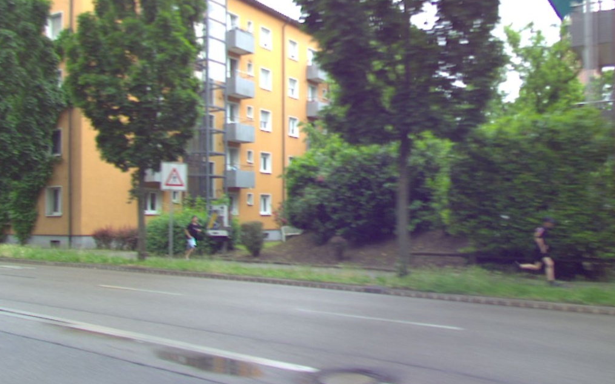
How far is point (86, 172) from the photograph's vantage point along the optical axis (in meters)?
29.5

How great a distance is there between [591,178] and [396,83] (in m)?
4.49

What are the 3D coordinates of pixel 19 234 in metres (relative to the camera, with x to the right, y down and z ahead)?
(-14.24, 2.03, 31.25)

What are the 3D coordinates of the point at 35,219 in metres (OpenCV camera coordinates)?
(-13.34, 1.34, 31.01)

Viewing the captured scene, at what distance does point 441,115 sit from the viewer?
12.0 metres

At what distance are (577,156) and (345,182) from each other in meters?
7.31

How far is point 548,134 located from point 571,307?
4676 mm

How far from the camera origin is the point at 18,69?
27281 mm

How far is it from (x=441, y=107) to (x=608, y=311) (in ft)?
18.8

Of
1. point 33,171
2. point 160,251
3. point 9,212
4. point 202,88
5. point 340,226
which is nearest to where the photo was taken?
point 340,226

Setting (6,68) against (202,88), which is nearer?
(202,88)

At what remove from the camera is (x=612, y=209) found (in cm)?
1193

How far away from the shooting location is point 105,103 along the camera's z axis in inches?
711

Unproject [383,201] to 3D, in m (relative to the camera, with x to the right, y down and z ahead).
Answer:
(2.27, 0.30, 17.67)

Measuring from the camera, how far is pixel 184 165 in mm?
18905

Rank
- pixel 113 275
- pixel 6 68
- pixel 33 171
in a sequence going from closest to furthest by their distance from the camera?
1. pixel 113 275
2. pixel 6 68
3. pixel 33 171

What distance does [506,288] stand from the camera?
11078mm

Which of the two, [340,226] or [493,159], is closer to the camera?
[493,159]

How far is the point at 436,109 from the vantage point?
13853mm

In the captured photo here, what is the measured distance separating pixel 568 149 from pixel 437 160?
561 centimetres

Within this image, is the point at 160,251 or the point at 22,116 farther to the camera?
the point at 22,116

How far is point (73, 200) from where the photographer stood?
29.5m

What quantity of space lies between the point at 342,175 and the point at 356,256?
7.91 ft
